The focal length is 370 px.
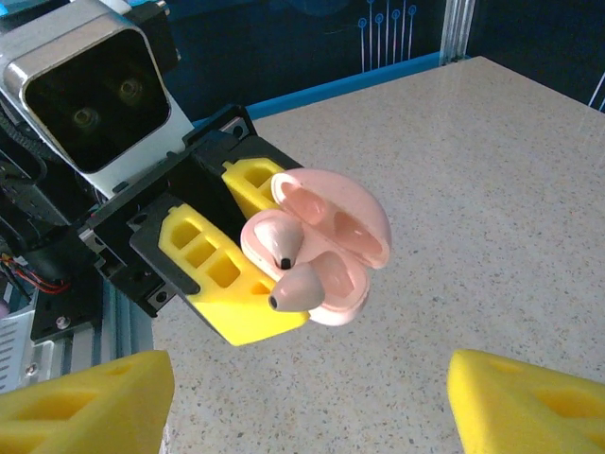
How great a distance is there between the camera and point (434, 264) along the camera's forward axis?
0.403 meters

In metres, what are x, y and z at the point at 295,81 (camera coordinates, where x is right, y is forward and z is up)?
(-0.017, 0.746, 0.301)

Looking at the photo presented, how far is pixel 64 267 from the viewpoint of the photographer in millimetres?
414

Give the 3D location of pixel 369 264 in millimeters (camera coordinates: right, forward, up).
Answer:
(22, 123, -11)

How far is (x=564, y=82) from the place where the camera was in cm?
61.4

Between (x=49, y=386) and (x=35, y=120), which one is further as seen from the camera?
(x=35, y=120)

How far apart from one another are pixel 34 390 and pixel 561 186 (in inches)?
21.70

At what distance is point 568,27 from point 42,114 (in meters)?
0.745

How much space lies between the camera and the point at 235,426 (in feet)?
1.014

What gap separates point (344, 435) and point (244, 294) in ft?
0.749

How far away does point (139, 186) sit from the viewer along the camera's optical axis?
15.3 centimetres

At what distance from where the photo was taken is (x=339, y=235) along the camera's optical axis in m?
0.125

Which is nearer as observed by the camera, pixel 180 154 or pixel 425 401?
pixel 180 154

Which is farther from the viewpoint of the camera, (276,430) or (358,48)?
(358,48)

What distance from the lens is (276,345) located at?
1.171 ft

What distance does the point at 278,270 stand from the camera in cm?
12.3

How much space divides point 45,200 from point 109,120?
0.165 m

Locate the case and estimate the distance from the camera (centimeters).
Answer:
[345, 255], 12.3 centimeters
